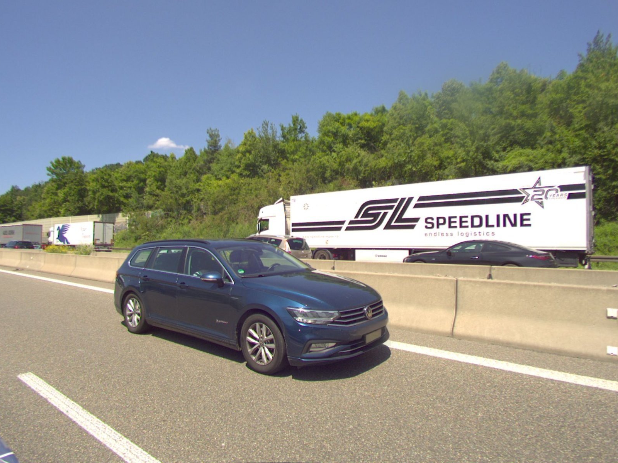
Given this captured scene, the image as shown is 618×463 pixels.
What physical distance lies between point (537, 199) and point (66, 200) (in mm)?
80352

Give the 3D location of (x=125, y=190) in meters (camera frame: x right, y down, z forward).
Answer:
(-36.32, -7.86, 73.74)

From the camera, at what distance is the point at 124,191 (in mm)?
73522

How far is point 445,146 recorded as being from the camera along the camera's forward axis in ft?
123

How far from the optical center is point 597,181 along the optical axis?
1404cm

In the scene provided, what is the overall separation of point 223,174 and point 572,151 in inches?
1723

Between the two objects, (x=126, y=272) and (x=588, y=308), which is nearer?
(x=588, y=308)

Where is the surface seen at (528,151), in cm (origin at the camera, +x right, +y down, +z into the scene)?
(1585, -566, 2936)

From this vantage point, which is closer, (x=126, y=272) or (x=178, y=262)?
(x=178, y=262)

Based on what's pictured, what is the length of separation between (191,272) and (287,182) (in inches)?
1759

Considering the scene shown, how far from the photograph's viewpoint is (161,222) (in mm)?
62449

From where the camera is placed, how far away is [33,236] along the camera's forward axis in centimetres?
5230

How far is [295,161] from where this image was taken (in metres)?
52.0

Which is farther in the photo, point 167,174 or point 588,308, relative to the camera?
point 167,174

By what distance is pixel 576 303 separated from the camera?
497 centimetres

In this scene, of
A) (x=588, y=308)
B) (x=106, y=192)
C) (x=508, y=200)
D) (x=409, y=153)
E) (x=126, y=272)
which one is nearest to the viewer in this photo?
(x=588, y=308)

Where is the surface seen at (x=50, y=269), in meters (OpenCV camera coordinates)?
(-11.02, 1.56, 15.61)

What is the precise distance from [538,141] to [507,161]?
2.51 metres

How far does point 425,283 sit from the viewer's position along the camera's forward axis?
6.05 meters

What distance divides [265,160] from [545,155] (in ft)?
127

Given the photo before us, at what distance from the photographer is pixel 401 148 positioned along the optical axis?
36000 mm

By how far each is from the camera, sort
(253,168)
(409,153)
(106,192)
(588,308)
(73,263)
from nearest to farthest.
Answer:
(588,308) → (73,263) → (409,153) → (253,168) → (106,192)

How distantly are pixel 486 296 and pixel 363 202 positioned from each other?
1411 centimetres
